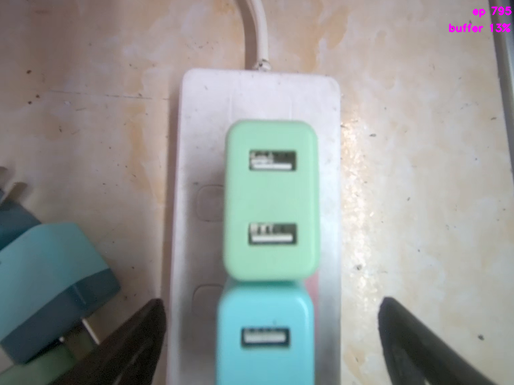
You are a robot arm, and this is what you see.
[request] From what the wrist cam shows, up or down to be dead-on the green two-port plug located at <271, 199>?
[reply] Up
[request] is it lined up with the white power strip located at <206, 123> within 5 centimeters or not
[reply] No
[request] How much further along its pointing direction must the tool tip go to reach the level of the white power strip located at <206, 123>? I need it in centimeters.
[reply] About 4.8 centimeters
